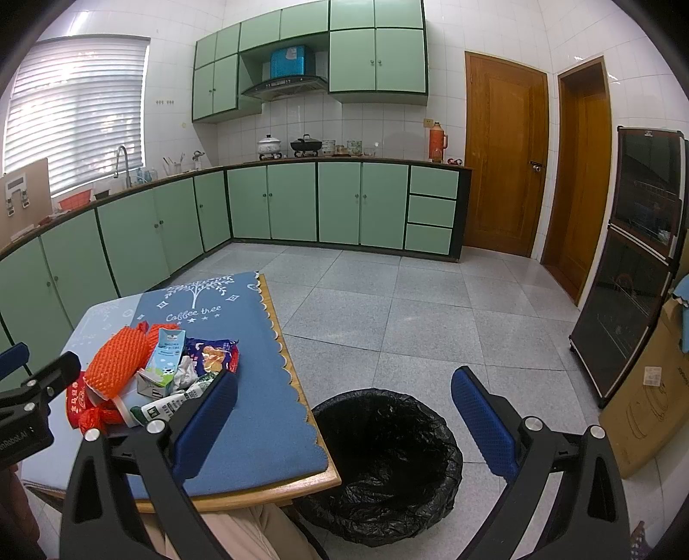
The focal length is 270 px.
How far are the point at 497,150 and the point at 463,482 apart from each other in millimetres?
2569

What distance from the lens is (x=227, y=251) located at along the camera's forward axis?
7.505 ft

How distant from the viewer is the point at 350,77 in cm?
158.0

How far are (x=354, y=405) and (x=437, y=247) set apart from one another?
172.9 centimetres

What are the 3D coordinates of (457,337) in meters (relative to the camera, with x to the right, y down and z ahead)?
(0.562, 0.219, 1.224)

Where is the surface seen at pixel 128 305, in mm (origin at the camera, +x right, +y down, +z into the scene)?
(-556, 29, 512)

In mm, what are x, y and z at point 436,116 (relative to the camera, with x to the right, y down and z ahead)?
(844, -1630, 1933)

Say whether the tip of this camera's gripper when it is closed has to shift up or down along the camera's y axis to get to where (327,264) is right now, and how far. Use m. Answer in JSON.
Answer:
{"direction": "up", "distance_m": 0.258}

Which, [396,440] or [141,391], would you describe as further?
[396,440]

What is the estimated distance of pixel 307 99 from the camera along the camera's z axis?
2114 mm

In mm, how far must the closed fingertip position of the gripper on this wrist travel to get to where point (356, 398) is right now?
492

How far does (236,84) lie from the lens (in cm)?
176.1

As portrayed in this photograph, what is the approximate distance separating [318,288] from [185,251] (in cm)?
119.7

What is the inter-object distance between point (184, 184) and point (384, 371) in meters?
1.981

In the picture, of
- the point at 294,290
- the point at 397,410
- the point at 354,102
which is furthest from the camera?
the point at 354,102

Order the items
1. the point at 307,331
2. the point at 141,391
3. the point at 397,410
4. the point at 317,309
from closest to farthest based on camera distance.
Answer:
the point at 141,391 → the point at 397,410 → the point at 307,331 → the point at 317,309

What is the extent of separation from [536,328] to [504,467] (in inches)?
63.51

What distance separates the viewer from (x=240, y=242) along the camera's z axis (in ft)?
8.184

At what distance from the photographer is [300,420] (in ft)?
0.992

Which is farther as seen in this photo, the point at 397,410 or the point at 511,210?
the point at 511,210

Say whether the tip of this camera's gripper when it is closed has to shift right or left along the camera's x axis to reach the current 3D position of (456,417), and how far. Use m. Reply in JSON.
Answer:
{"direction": "right", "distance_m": 0.403}

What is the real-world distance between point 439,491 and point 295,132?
2.894m

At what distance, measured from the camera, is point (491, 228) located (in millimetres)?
2294

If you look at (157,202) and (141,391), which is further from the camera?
(157,202)

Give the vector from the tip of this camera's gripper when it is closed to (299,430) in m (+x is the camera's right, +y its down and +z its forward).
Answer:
(-0.056, 0.130, 0.158)

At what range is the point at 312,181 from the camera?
2013mm

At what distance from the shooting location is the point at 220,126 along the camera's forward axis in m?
2.419
